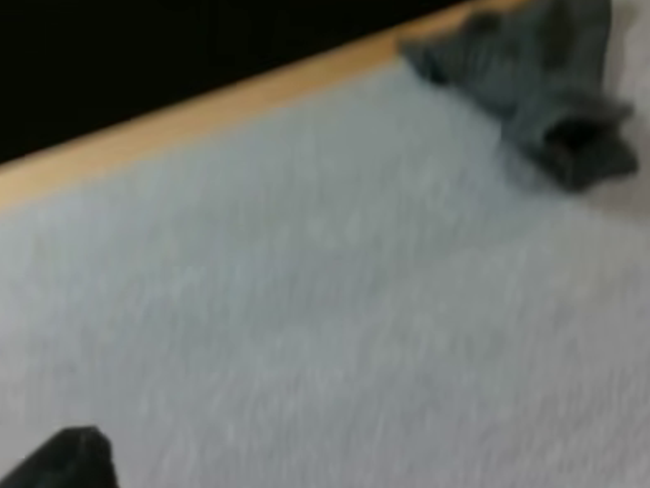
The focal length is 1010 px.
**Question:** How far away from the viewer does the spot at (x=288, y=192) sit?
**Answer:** approx. 703 mm

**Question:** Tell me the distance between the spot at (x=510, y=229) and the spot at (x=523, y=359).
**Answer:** approx. 115 mm

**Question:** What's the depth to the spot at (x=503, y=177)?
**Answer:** approx. 676 mm

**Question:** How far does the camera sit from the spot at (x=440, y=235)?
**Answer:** approx. 638 mm

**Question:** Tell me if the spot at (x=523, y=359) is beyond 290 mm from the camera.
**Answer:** yes

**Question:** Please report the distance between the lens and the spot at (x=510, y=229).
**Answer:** approx. 631 mm

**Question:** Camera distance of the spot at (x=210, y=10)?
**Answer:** approx. 1160 mm

